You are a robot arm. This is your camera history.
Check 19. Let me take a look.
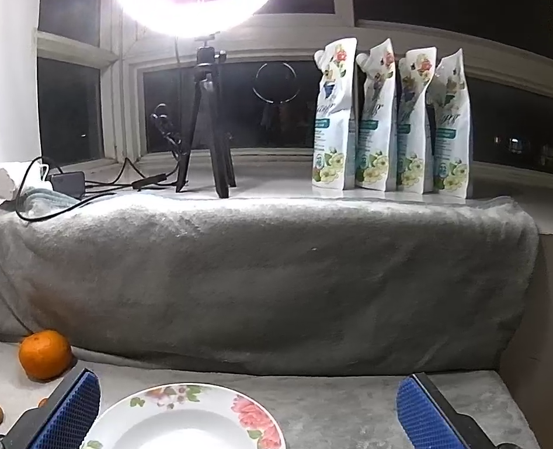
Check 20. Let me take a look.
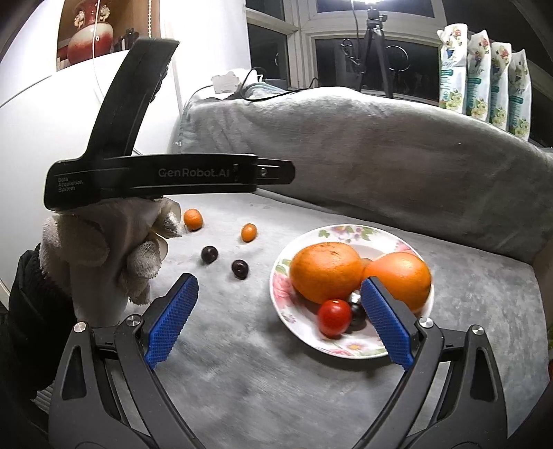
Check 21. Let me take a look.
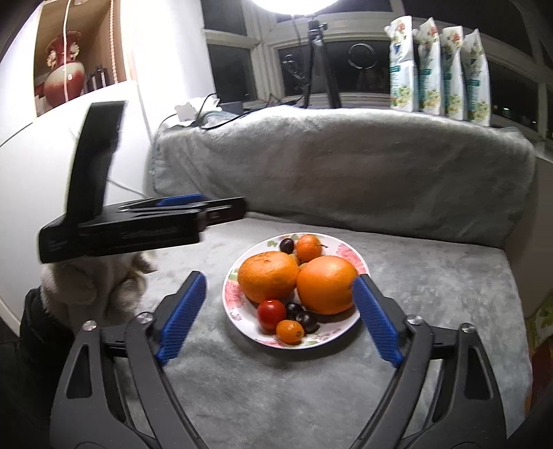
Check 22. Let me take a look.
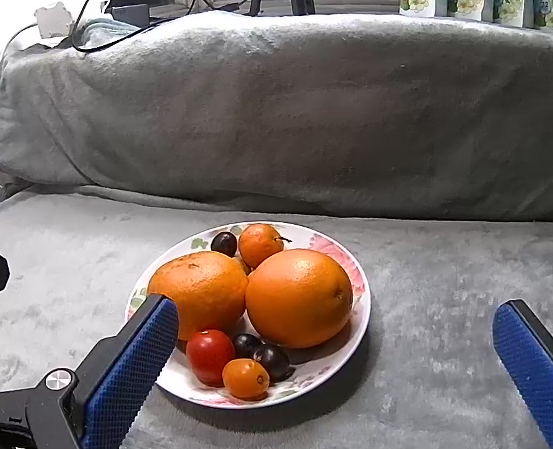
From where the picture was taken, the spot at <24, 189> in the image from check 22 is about 0.507 metres away.
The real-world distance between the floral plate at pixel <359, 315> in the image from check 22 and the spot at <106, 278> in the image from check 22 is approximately 0.242 metres.
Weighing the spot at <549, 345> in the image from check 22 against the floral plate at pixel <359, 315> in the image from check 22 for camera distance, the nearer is the spot at <549, 345> in the image from check 22.
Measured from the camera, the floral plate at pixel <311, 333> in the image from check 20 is 0.165 metres away.
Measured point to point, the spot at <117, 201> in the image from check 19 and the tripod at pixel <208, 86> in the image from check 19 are 0.193 metres apart.
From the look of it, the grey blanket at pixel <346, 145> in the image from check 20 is 0.287 metres from the camera.
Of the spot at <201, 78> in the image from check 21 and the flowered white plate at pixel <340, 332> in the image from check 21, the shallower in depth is the flowered white plate at pixel <340, 332> in the image from check 21.
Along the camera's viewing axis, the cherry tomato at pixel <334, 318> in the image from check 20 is 0.158 metres out.
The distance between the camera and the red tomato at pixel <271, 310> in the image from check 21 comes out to 0.201 metres.
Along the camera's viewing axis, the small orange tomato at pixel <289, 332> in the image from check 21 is 0.178 metres out.
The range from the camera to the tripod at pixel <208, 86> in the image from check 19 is 0.451 metres.
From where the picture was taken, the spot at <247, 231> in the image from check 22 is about 0.304 metres away.
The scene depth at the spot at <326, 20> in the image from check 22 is 0.306 metres.
